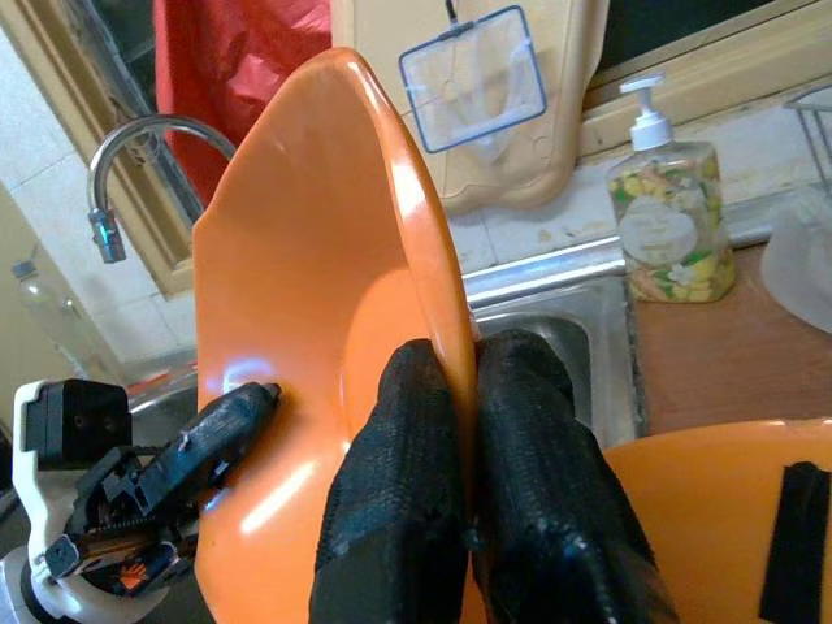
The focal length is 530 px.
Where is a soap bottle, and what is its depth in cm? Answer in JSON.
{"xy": [666, 194], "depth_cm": 40.6}
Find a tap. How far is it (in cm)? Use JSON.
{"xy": [102, 215], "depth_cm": 56.7}
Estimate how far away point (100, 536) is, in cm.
21.1
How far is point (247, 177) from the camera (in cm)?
21.0
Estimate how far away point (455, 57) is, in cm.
50.6
